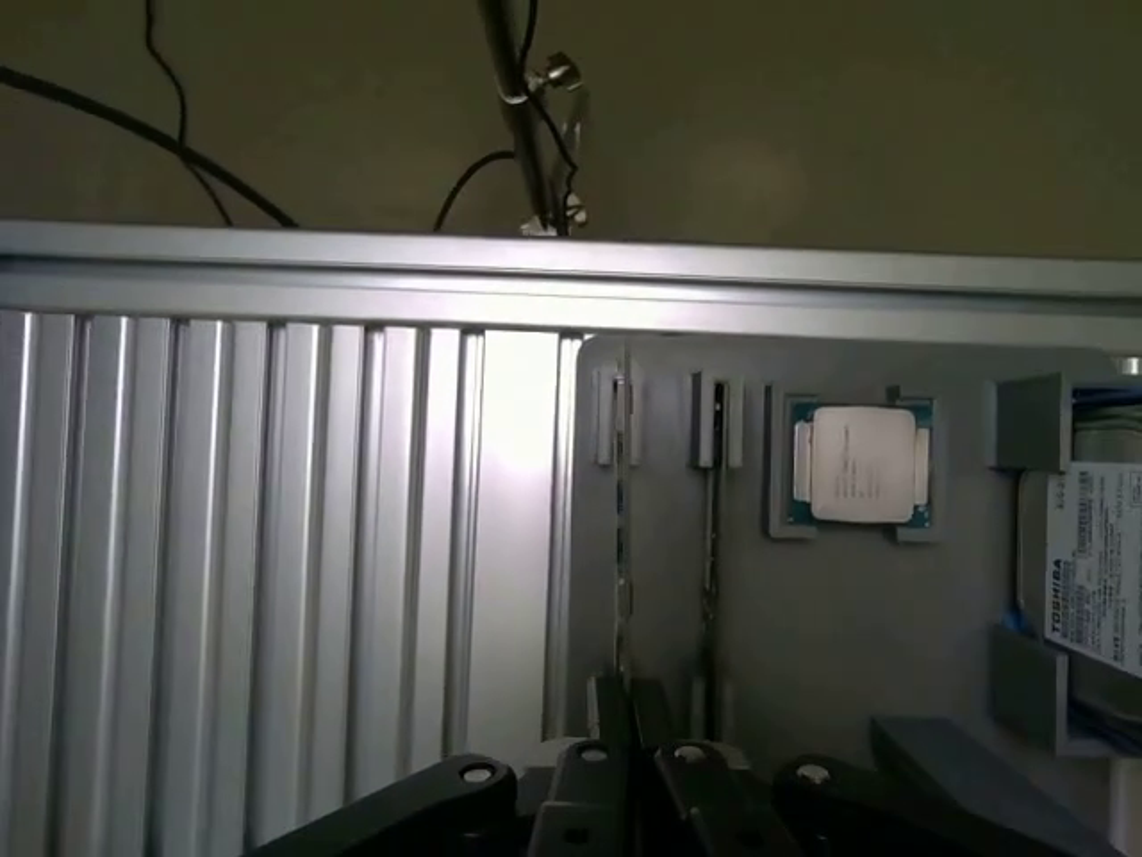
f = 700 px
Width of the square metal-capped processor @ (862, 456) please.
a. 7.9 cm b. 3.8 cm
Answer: b. 3.8 cm
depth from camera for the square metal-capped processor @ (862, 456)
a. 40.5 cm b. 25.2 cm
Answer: b. 25.2 cm
